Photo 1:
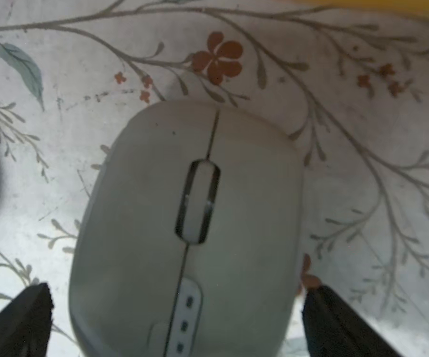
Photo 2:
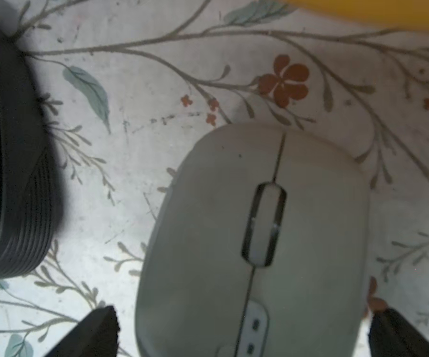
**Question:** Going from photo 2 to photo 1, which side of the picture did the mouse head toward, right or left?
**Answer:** Left

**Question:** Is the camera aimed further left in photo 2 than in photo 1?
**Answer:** Yes

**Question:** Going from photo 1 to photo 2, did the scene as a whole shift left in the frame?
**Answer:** No

